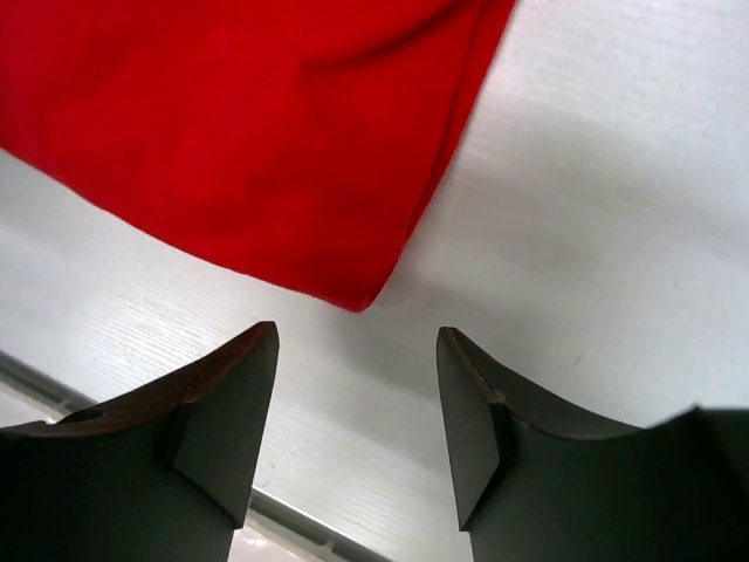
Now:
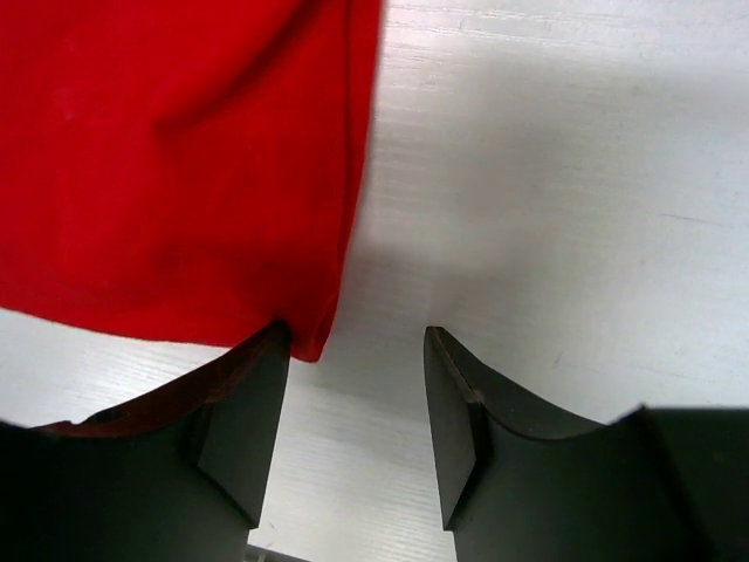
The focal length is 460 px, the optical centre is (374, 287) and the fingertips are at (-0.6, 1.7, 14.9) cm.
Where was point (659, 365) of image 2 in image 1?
[669, 380]
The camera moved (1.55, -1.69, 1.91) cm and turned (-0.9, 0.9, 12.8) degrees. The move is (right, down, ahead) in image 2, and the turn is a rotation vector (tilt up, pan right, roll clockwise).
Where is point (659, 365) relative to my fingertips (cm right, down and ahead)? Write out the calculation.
Same point in image 1: (669, 380)
Lens distortion: small
Without the rotation = (669, 380) rotated by (0.9, -0.9, -12.8) degrees = (671, 306)
Parallax in y = 306 - 365 = -59 px
Pixels from centre = 306 - 287 = 19 px
Depth = (focal length × move down - pixels from centre × move ahead) / parallax = (460 × (-1.69) - 19 × 1.91) / (-59) = (-777.4 - 36.29) / (-59) = -813.69 / (-59) = 13.8 cm
Right of the camera ≈ 8.7 cm
Down from the camera ≈ 2.4 cm
Offset = (right, down, depth) - fingertips = (8.7, 2.4, 13.8) - (-0.6, 1.7, 14.9) = (9.3, 0.7, -1.1) cm
Would closing now pinch that exact spot? no
